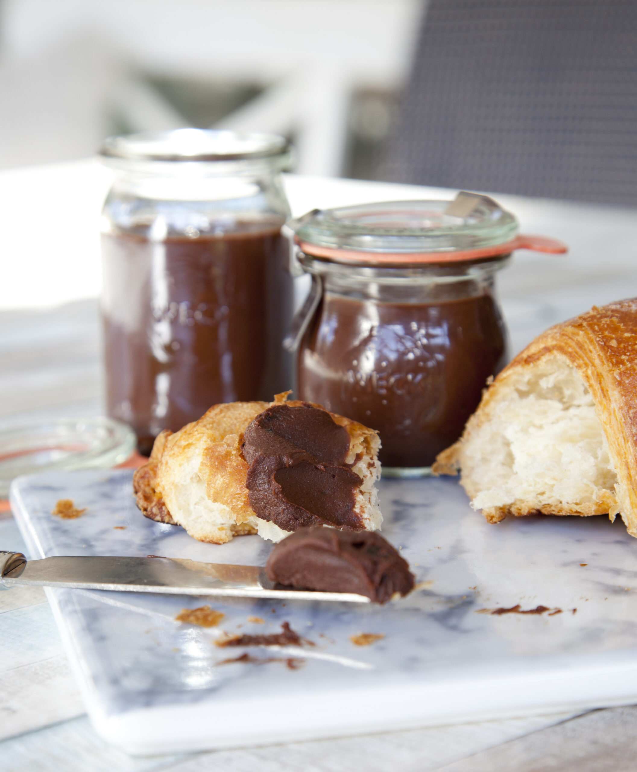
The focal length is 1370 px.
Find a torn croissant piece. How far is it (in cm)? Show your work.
Pixel: (263, 473)
Opposite edges: (133, 480), (378, 466)
Size in the image = √((378 - 133)² + (480 - 466)²) = 245 px
Real size ≈ 6.9 cm
Depth = focal length × real size / size in the image = 1370 × 6.9 / 245 = 38.6 cm
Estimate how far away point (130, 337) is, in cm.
47.3
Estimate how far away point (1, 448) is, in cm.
47.2
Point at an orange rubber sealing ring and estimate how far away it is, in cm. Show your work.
Pixel: (433, 256)
Opposite edges: (306, 254), (567, 247)
Size in the image = √((567 - 306)² + (254 - 247)²) = 261 px
Real size ≈ 8.1 cm
Depth = focal length × real size / size in the image = 1370 × 8.1 / 261 = 42.5 cm
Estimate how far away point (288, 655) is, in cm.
32.8
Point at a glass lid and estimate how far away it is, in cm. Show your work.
Pixel: (408, 227)
Opposite edges: (292, 230), (516, 222)
Size in the image = √((516 - 292)² + (230 - 222)²) = 224 px
Real size ≈ 7.1 cm
Depth = focal length × real size / size in the image = 1370 × 7.1 / 224 = 43.4 cm
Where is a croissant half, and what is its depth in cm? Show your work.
Pixel: (221, 474)
Opposite edges: (133, 483), (378, 465)
Size in the image = √((378 - 133)² + (483 - 465)²) = 246 px
Real size ≈ 7.0 cm
Depth = focal length × real size / size in the image = 1370 × 7.0 / 246 = 39.0 cm
